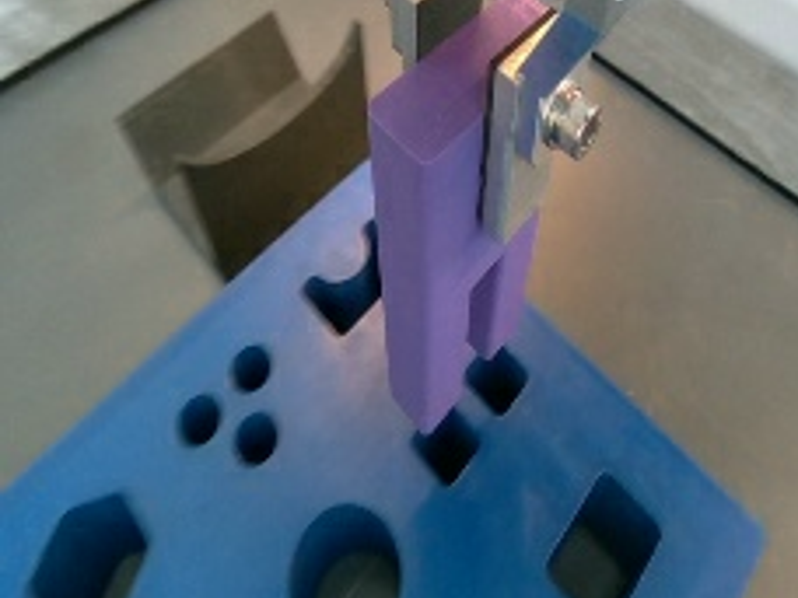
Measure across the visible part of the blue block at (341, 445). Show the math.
Actual size ≈ 25.5 cm
Endpoints: (57, 445), (673, 445)
Size in the image = 673 - 57 = 616 px
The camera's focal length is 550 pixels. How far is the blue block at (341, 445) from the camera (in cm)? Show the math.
Distance = focal length × actual size / size in the image = 550 × 25.5 / 616 = 22.8 cm
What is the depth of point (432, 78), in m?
0.13
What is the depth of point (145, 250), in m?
0.33
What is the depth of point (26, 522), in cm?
21.0
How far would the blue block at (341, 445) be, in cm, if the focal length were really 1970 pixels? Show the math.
Distance = focal length × actual size / size in the image = 1970 × 25.5 / 616 = 81.6 cm
